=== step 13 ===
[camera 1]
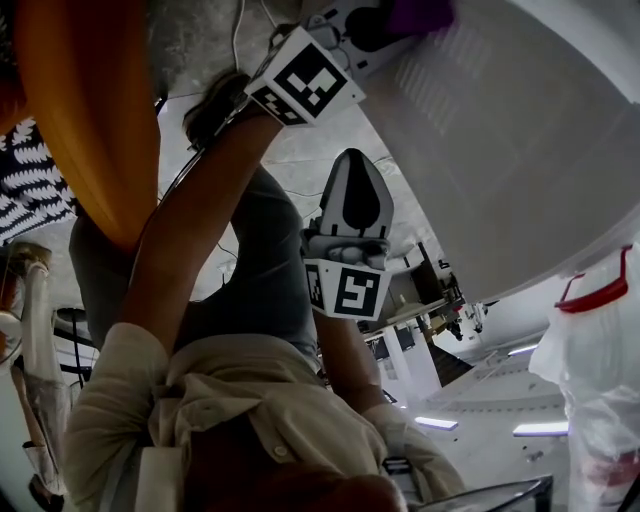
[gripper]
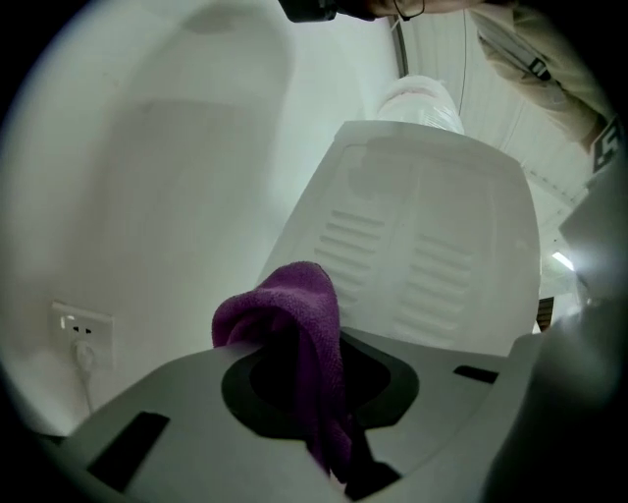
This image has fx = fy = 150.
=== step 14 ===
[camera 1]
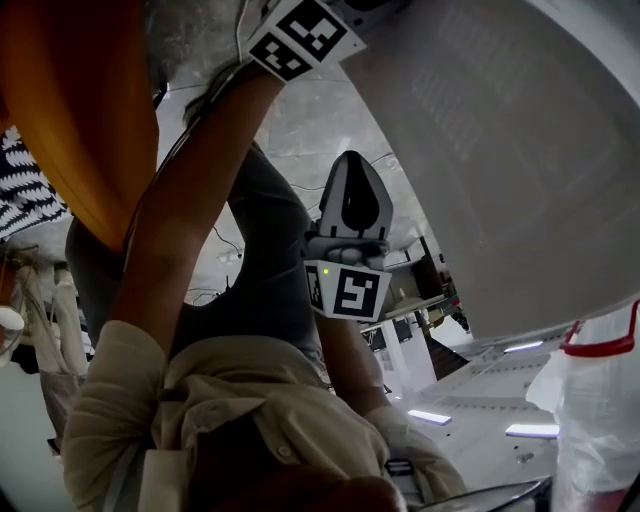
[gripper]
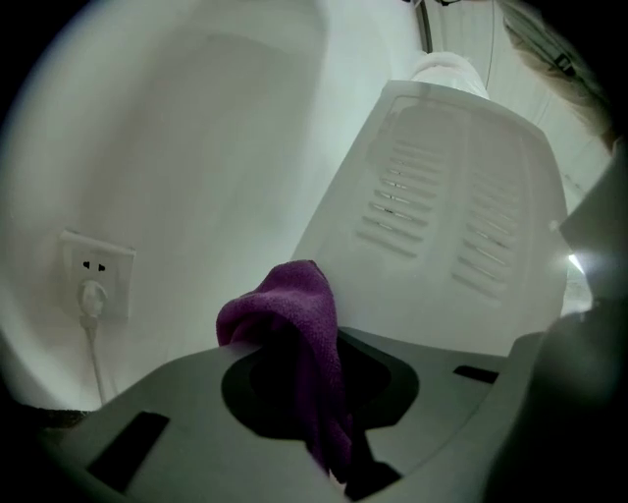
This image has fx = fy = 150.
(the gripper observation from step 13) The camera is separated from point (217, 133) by 139 millimeters.
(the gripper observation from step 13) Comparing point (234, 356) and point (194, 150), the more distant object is point (194, 150).
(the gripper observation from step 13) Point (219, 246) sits 193 millimeters from the camera.
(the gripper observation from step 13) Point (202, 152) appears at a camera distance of 136 millimeters.
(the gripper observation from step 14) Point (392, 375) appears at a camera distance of 53 millimeters.
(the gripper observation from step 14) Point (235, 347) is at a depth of 66 millimeters.
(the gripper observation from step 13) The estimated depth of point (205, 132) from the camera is 127 millimeters.
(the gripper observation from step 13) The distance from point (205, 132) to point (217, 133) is 16 millimeters.
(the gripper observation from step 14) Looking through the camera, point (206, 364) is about 52 millimeters away.
